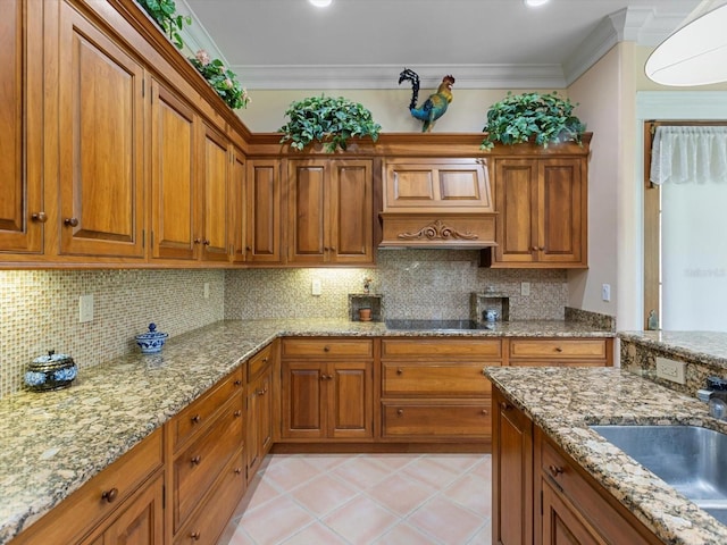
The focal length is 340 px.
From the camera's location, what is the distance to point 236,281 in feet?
10.3

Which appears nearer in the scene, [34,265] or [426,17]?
[34,265]

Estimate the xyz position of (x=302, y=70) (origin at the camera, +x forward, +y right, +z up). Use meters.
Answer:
(3.08, -0.54, 1.81)

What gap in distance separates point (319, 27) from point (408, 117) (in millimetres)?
1053

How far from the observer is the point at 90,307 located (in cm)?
163

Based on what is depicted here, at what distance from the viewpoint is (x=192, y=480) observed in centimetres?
140

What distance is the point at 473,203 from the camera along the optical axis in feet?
8.93

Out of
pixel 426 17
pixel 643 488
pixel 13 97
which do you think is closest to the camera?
pixel 643 488

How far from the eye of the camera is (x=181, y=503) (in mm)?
1309

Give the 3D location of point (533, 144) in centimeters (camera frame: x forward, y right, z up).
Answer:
(279, 138, 104)

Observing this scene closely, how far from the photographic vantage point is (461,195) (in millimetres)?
2748

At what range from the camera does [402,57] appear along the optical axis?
2.94 metres

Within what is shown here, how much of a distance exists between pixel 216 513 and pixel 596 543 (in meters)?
1.56

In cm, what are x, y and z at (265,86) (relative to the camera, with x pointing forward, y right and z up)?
(316, -90, 171)

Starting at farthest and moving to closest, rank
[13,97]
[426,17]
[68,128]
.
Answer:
[426,17] → [68,128] → [13,97]

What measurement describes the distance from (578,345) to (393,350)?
4.51 ft

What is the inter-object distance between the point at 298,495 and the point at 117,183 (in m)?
2.00

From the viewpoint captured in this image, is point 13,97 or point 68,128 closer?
point 13,97

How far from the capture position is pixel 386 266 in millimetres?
3146

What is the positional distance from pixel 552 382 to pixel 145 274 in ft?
7.25

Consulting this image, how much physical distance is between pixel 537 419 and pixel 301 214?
89.1 inches

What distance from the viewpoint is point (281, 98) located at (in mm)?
3178

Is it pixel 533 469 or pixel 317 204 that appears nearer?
pixel 533 469
